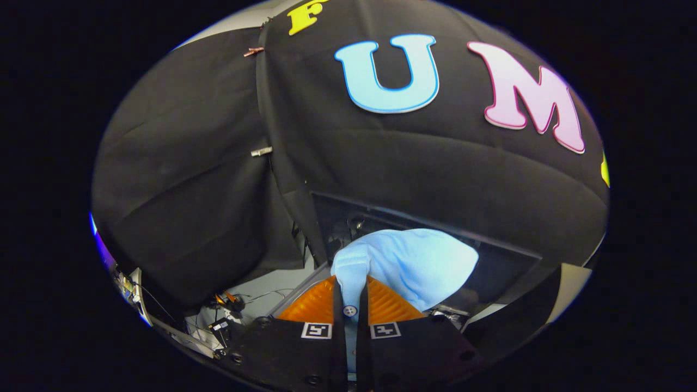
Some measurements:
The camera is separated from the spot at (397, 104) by 40.4 centimeters.
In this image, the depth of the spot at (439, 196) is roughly 48.3 centimeters.
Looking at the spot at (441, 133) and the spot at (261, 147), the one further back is the spot at (261, 147).
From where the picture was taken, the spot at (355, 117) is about 50.0 centimeters away.
